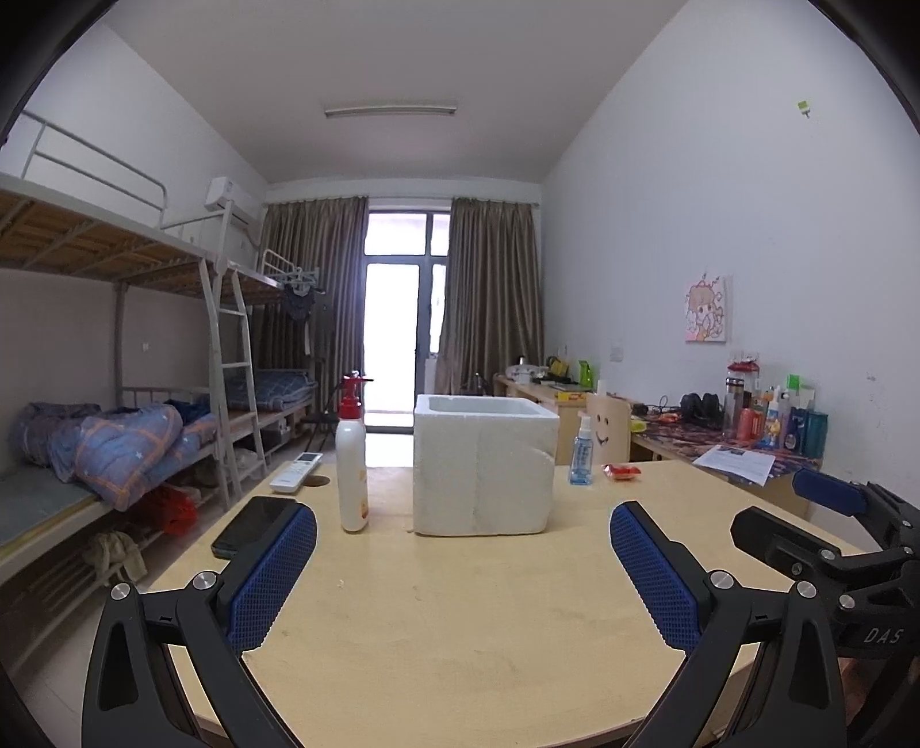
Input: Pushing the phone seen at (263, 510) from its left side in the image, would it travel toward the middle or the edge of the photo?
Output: the middle
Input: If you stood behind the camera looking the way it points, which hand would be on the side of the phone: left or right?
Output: left
